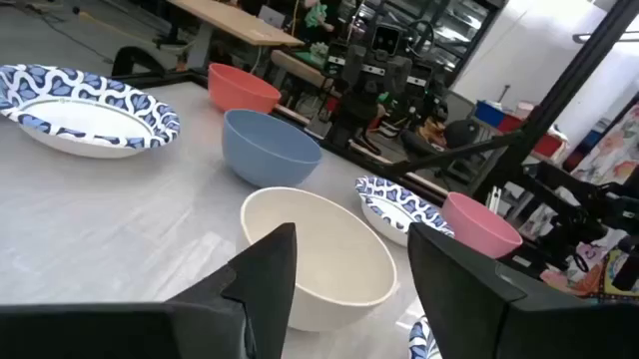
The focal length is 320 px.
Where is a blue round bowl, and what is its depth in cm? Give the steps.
Pixel: (283, 163)
Edge pixels: (224, 131), (310, 173)
Apparent span = sqrt((310 - 224)^2 + (173 - 131)^2) = 96 px
Real span: about 13.3 cm
Distance from the camera = focal length * real span / apparent span = 320 * 13.3 / 96 = 44.3 cm
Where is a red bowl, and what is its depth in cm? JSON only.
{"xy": [238, 90], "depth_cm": 64.0}
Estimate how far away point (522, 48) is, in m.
3.874
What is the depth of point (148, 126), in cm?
44.8
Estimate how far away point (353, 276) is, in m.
0.341
